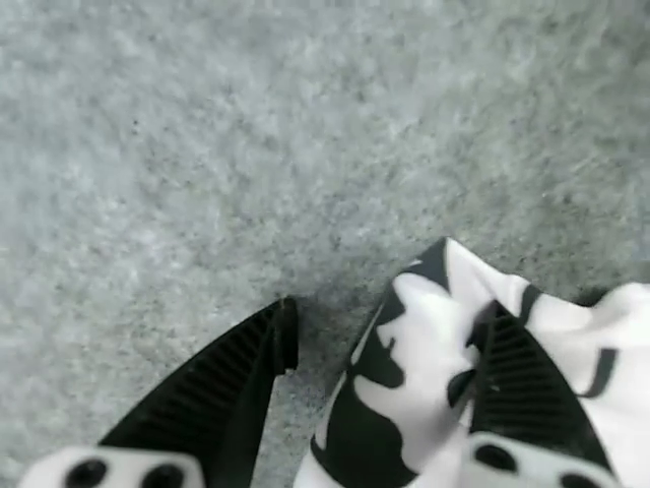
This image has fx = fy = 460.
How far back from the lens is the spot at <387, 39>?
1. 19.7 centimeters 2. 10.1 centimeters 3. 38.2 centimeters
2
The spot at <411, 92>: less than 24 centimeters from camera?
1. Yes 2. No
1
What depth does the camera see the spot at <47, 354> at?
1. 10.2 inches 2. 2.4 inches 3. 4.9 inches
3
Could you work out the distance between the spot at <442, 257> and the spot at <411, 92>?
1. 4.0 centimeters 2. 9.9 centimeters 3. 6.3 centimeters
1
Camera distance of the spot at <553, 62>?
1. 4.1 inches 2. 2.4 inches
1
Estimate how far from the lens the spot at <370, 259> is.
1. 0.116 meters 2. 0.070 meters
1
